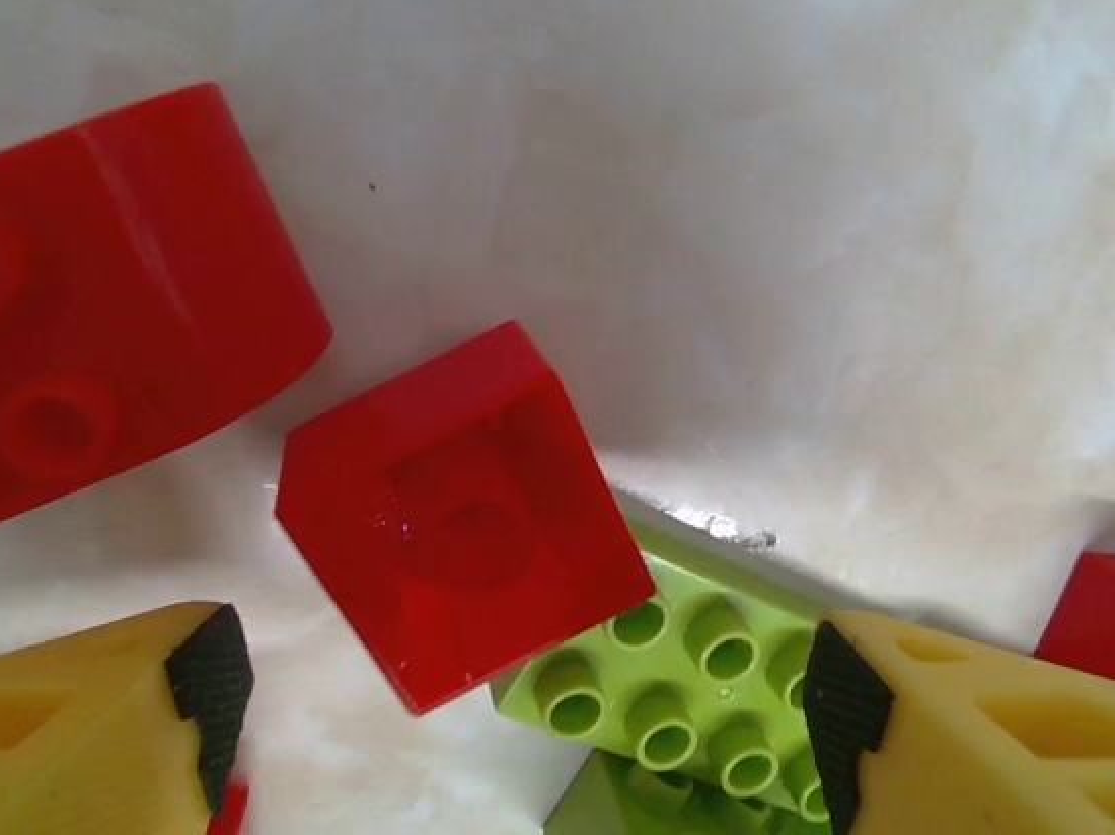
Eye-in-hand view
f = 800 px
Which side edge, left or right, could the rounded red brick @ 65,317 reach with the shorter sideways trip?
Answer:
left
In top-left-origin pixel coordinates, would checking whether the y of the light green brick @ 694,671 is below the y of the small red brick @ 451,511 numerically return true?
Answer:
no
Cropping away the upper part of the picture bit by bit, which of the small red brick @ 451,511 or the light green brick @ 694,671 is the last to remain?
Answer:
the light green brick
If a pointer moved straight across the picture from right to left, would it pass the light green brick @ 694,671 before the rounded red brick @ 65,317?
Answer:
yes
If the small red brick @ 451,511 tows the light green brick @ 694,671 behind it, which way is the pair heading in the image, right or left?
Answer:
left
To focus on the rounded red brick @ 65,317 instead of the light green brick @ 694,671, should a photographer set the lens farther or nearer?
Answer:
nearer
